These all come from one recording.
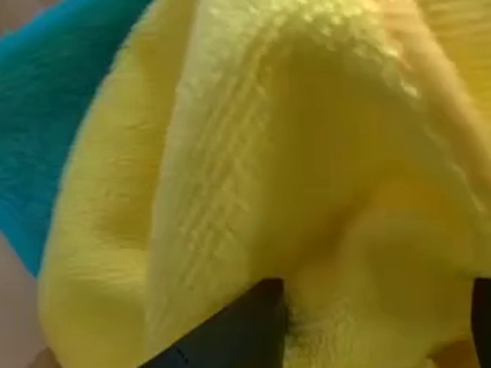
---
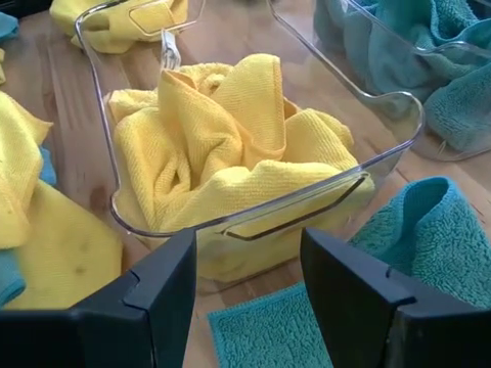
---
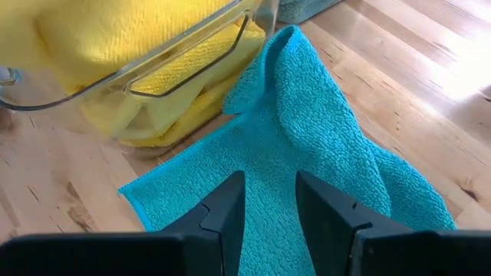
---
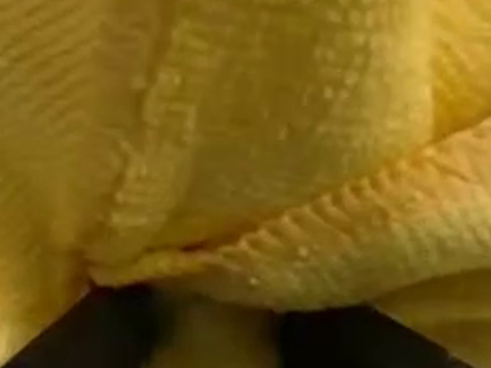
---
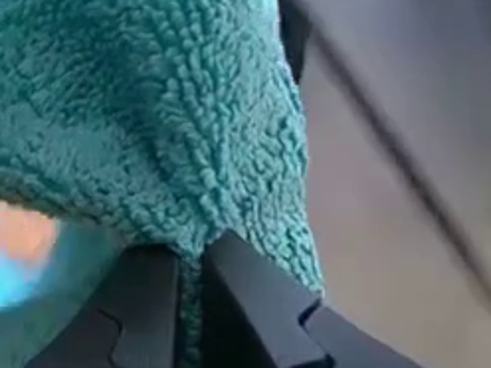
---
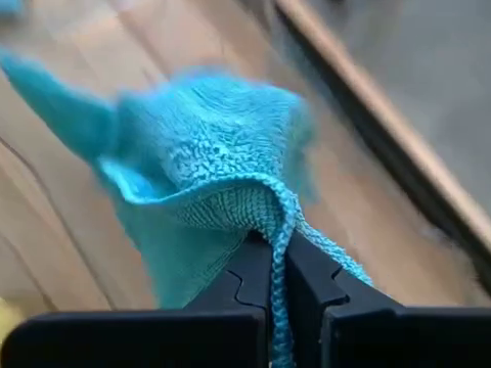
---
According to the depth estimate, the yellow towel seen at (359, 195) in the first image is 0.102 metres from the camera.
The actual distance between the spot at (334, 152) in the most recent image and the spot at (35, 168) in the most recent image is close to 0.250 metres.
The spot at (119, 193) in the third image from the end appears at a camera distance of 0.084 metres.
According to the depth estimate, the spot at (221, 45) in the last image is 0.295 metres from the camera.
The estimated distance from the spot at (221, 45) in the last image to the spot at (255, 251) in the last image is 0.253 metres.
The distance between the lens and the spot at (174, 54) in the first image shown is 0.125 metres.
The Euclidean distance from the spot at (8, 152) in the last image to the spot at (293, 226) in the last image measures 0.275 metres.
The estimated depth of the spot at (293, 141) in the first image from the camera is 0.096 metres.
